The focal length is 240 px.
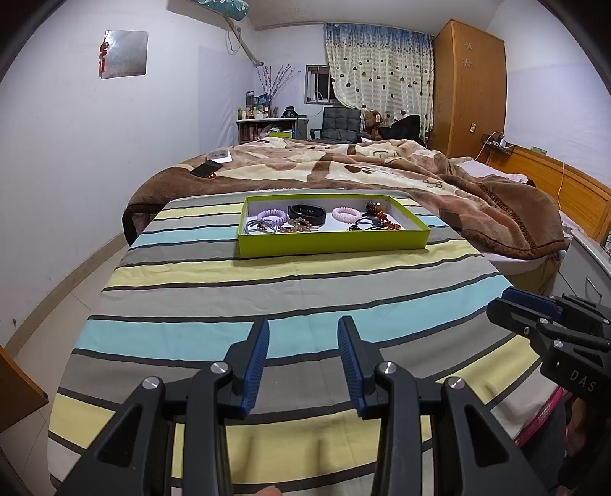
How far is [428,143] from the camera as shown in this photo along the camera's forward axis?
213.8cm

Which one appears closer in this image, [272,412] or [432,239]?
[272,412]

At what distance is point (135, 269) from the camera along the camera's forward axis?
26.5 centimetres

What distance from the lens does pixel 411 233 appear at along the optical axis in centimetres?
31.0

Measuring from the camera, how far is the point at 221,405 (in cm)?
6.3

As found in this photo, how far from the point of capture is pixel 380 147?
1.36 m

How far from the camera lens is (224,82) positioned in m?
1.83

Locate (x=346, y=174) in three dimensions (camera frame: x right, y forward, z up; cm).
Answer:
(18.2, 90.3, 35.8)

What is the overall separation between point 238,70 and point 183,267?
2827mm

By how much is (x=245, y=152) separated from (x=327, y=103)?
1.90 meters

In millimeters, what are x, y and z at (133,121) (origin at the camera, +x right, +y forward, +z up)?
(-1139, 1065, 952)

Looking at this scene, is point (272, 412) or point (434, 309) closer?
point (272, 412)

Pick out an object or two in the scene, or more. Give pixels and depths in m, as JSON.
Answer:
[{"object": "striped cloth", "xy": [228, 275], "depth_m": 0.268}]

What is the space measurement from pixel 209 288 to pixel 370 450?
0.22 meters

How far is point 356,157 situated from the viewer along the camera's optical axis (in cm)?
116.2

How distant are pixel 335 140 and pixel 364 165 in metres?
1.34

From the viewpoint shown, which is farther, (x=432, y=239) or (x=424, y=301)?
(x=432, y=239)

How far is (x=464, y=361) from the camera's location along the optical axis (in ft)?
0.54
